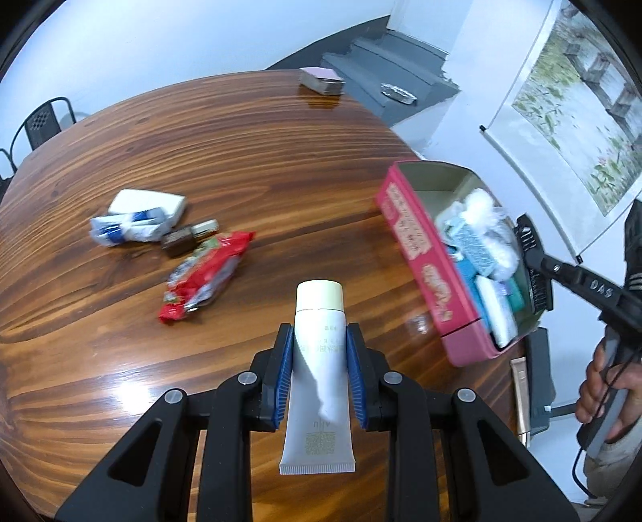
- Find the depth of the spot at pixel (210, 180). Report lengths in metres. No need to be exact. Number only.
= 0.28
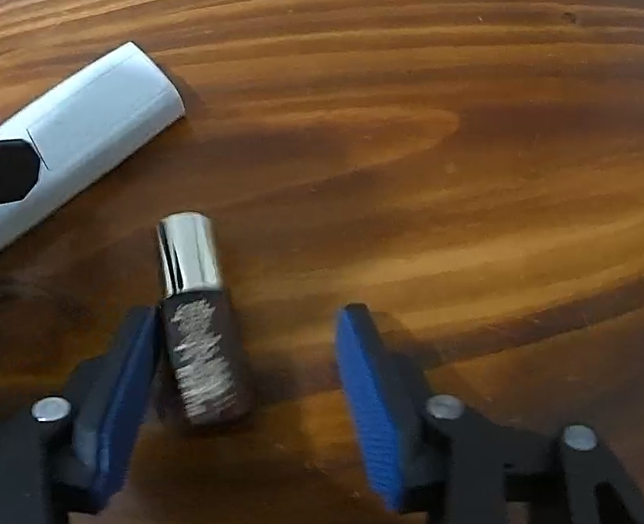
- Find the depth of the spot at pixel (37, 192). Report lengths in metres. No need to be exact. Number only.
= 0.13
